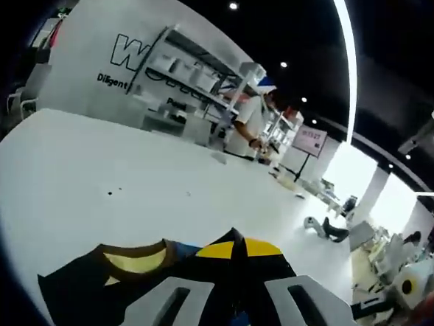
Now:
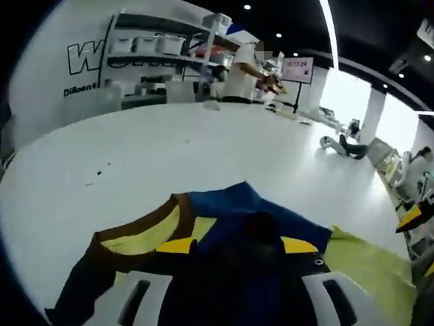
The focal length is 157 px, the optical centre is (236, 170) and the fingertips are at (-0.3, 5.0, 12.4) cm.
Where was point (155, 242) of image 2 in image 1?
[144, 268]
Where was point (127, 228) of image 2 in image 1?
[125, 251]
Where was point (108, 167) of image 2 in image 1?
[118, 191]
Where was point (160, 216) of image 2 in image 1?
[150, 251]
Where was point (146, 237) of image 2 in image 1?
[137, 263]
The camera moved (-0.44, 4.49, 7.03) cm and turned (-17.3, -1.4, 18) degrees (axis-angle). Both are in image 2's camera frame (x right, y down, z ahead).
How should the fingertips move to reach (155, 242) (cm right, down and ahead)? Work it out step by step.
Same point in image 1: (144, 268)
Lens distortion: too large to triangulate
Depth: about 13.1 cm
Right of the camera: about -8.2 cm
Down from the camera: about 7.2 cm
From the fingertips = (right, down, depth) - fingertips = (-8.2, 7.2, 13.1) - (-0.3, 5.0, 12.4) = (-7.9, 2.2, 0.7) cm
Would closing now pinch that exact spot? no
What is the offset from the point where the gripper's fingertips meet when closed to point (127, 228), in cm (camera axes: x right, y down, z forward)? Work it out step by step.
Same point in image 1: (125, 251)
Lens distortion: significant, but it mostly cancels in the depth
Corrected for the turn = (125, 251) rotated by (17.3, 1.4, -18) degrees = (163, 222)
Parallax in x = 163 - 127 = 36 px
Pixels from centre = 163 - 236 = -73 px
Depth = (focal length * move right - pixels from centre * move ahead) / parallax = (157 * (-0.44) - (-73) * 7.03) / 36 = (-69.08 - (-513.19)) / 36 = 444.11 / 36 = 12.3 cm
Right of the camera: about -11.1 cm
Down from the camera: about 5.8 cm
From the fingertips = (right, down, depth) - fingertips = (-11.1, 5.8, 12.3) - (-0.3, 5.0, 12.4) = (-10.8, 0.8, -0.1) cm
Would closing now pinch that exact spot? no
